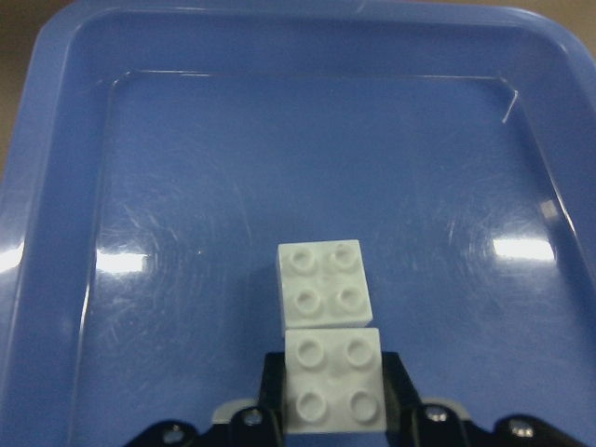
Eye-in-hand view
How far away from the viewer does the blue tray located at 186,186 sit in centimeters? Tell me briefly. Close to 19.5cm.
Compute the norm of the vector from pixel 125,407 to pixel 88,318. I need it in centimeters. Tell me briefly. roughly 3.7cm
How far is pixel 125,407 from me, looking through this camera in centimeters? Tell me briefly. Approximately 15.3cm.
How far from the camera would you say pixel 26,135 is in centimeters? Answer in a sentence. The depth is 16.5cm.
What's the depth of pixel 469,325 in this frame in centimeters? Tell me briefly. About 18.1cm from the camera.
